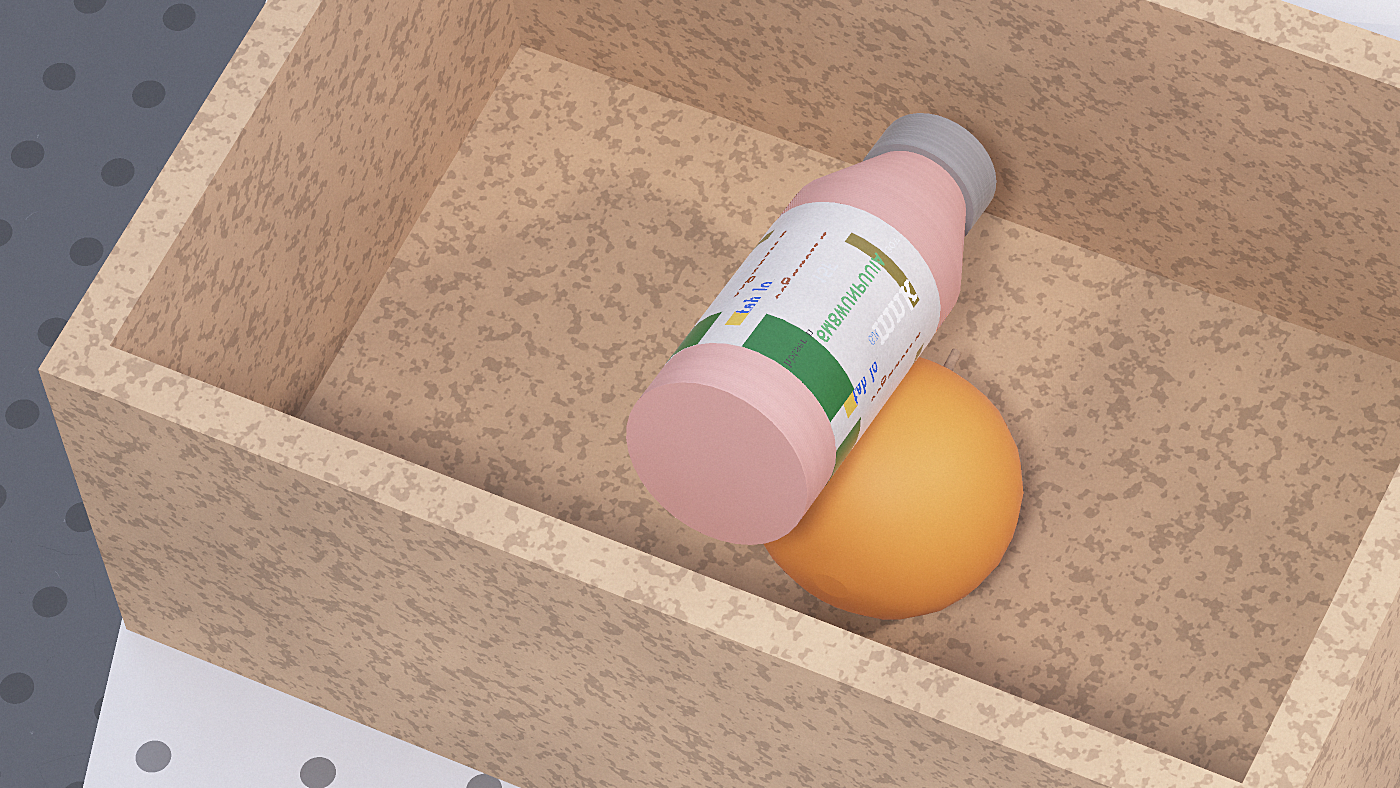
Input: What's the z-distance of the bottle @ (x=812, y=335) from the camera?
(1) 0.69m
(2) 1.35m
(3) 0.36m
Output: (2) 1.35m
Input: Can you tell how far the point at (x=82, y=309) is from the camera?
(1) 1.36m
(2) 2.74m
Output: (1) 1.36m
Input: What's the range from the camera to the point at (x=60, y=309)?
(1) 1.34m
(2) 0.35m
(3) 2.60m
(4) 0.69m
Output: (3) 2.60m
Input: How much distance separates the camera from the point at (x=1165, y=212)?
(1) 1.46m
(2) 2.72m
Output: (1) 1.46m
